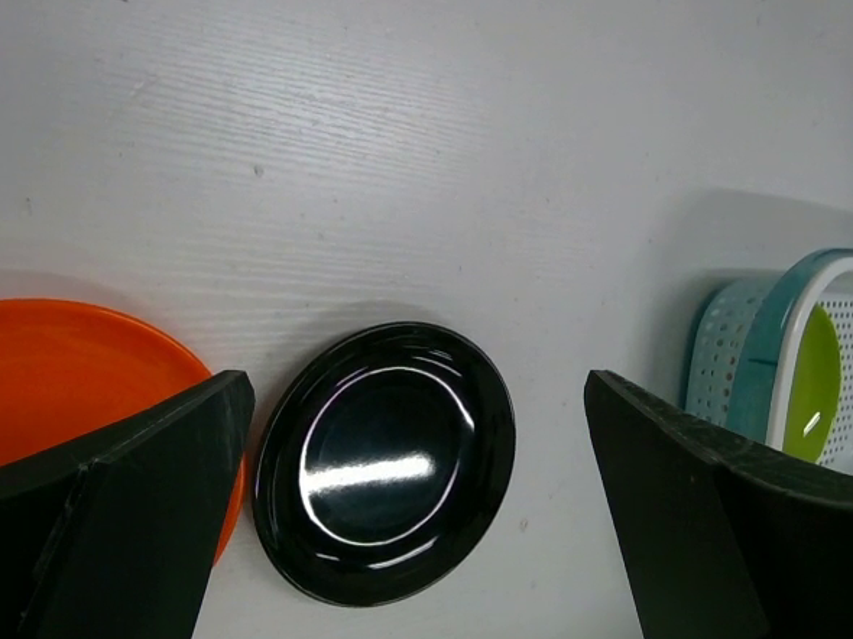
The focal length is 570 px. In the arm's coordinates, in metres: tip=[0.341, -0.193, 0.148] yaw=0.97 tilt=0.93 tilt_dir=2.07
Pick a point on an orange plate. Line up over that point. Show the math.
Orange plate: at (62, 369)
Spot straight below the gripper: (274, 332)
Error right in the image ~ -0.085 m
Error up in the image ~ -0.009 m
Image right, in the arm's axes = (cos(yaw), sin(yaw)) = (cos(0.97), sin(0.97)) = (0.565, 0.825)
Image up, in the arm's axes = (-sin(yaw), cos(yaw)) = (-0.825, 0.565)
Move = error right * image right + error up * image up = -0.085 * (0.565, 0.825) + (-0.009) * (-0.825, 0.565) = (-0.041, -0.075) m
Target = tip + move = (0.341, -0.193) + (-0.041, -0.075) = (0.300, -0.268) m
Distance to move = sqrt((-0.041)**2 + (-0.075)**2) = 0.085 m
Lined up before moving (within 0.02 m)? 0.085 >= 0.02, so no
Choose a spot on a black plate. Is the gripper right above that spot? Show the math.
Black plate: at (386, 460)
Spot straight below the gripper: (274, 332)
Error right in the image ~ 0.056 m
Error up in the image ~ -0.072 m
Image right, in the arm's axes = (cos(yaw), sin(yaw)) = (cos(0.97), sin(0.97)) = (0.565, 0.825)
Image up, in the arm's axes = (-sin(yaw), cos(yaw)) = (-0.825, 0.565)
Move = error right * image right + error up * image up = 0.056 * (0.565, 0.825) + (-0.072) * (-0.825, 0.565) = (0.091, 0.006) m
Target = tip + move = (0.341, -0.193) + (0.091, 0.006) = (0.432, -0.187) m
Distance to move = sqrt(0.091**2 + 0.006**2) = 0.091 m
Lined up (within 0.02 m)? 0.091 >= 0.02, so no
